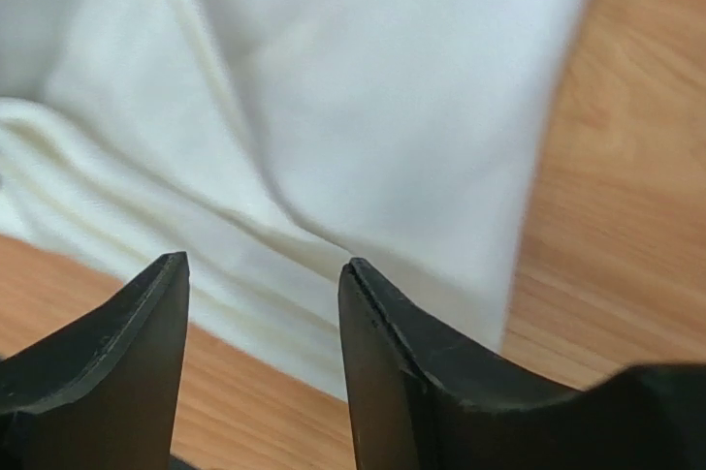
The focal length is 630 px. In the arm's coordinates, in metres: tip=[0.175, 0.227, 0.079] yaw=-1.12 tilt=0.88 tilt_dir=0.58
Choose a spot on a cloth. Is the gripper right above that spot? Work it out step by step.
Cloth: pixel (259, 31)
Where the gripper would land: (292, 248)
Offset right in the picture ≈ -0.010 m
Offset up in the picture ≈ 0.074 m
Picture right, in the arm's axes = (cos(yaw), sin(yaw)) = (cos(-1.12), sin(-1.12)) = (0.436, -0.900)
Picture up, in the arm's axes = (-sin(yaw), cos(yaw)) = (0.900, 0.436)
Move = offset right × picture right + offset up × picture up = -0.010 × (0.436, -0.900) + 0.074 × (0.900, 0.436) = (0.062, 0.041) m
Target = tip + move = (0.175, 0.227) + (0.062, 0.041) = (0.237, 0.268) m
Length of the move = √(0.062² + 0.041²) = 0.074 m
Lined up (within 0.02 m)? 0.074 ≥ 0.02, so no
